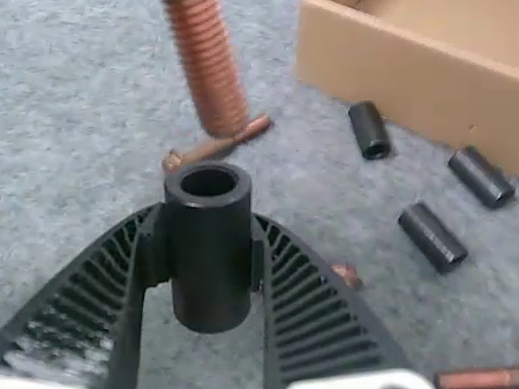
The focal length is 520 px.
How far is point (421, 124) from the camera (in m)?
0.320
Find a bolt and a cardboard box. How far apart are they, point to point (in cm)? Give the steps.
Bolt: pixel (211, 148), depth ≈ 31.3 cm
Cardboard box: pixel (452, 16), depth ≈ 40.3 cm
Difference across the image ≈ 20.7 cm
Depth difference = 40.3 - 31.3 = 9.0 cm
Distance = √(difference across the image² + depth difference²) = √(20.7² + 9.0²) = 22.6 cm
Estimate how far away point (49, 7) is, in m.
0.424
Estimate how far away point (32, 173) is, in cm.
31.5
